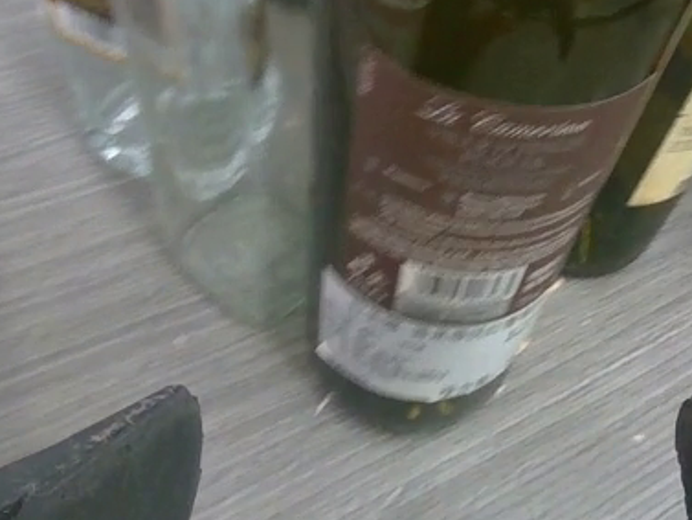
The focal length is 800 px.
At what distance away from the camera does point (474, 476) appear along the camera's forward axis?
26.6 centimetres

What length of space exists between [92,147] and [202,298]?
3.30 inches

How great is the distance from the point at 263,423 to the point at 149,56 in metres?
0.124

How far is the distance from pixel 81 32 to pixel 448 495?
0.192m

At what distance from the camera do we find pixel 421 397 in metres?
0.239

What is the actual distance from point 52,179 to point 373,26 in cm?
21.7

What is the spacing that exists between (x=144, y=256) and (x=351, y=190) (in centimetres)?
15.0

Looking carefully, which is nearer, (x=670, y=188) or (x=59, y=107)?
(x=670, y=188)

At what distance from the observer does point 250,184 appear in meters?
0.252

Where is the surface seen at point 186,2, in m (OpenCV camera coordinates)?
(-0.036, -0.060, 0.197)

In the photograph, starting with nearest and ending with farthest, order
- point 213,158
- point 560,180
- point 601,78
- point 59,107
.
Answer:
point 601,78, point 560,180, point 213,158, point 59,107

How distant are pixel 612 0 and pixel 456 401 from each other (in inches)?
5.68

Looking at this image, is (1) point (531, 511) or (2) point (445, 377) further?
(1) point (531, 511)

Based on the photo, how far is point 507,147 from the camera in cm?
15.4

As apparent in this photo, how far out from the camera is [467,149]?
0.155 meters

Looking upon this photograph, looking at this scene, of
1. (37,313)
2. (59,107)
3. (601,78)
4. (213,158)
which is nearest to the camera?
(601,78)

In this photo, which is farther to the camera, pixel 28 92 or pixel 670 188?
pixel 28 92

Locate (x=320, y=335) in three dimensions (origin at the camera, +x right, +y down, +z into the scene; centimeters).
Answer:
(-0.7, 2.3, 24.4)

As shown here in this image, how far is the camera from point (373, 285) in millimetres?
202

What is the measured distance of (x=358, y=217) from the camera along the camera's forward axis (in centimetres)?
18.7

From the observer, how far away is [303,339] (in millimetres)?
294

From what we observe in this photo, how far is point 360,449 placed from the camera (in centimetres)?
27.0

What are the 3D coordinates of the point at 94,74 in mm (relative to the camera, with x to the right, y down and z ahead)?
(-85, -63, 291)
